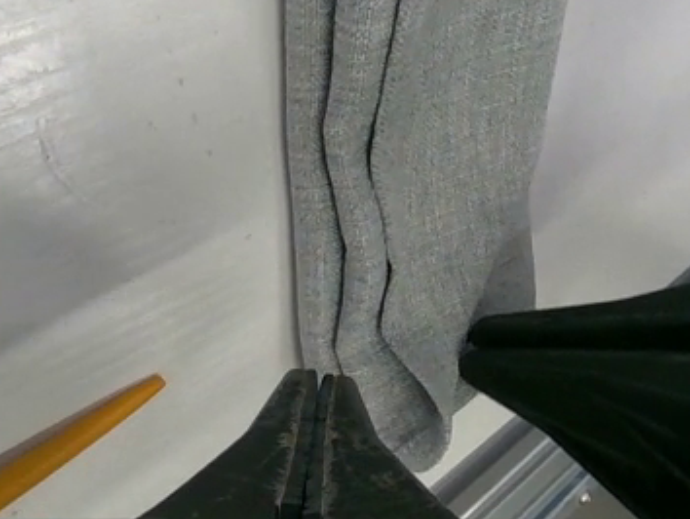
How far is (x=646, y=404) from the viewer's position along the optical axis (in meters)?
0.186

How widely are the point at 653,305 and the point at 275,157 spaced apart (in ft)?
0.356

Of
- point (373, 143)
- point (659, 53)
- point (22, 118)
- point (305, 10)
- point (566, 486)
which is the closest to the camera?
point (22, 118)

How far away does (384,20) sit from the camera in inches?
6.41

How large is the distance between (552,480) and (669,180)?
0.169 metres

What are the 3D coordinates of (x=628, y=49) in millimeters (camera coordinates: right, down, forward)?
(104, -77, 283)

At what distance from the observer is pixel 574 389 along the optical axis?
197 millimetres

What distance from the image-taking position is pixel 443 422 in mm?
242

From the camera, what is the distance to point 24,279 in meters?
0.148

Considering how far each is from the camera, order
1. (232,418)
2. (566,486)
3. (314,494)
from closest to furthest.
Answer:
(314,494)
(232,418)
(566,486)

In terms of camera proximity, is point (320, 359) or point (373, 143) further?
point (320, 359)

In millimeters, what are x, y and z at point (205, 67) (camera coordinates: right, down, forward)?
(-29, -39, 159)

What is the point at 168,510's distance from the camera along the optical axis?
0.268 feet

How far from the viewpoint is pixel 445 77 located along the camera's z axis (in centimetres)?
19.7

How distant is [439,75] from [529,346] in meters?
0.081

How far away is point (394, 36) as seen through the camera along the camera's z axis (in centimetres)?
16.7

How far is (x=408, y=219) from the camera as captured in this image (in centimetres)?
20.3

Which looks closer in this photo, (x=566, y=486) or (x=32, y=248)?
(x=32, y=248)

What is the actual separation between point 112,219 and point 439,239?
0.094m

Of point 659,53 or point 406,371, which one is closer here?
point 406,371

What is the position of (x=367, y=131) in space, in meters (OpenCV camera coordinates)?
(0.005, -0.030, 0.181)

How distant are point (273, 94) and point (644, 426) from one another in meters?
0.123

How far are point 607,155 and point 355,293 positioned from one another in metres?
0.153
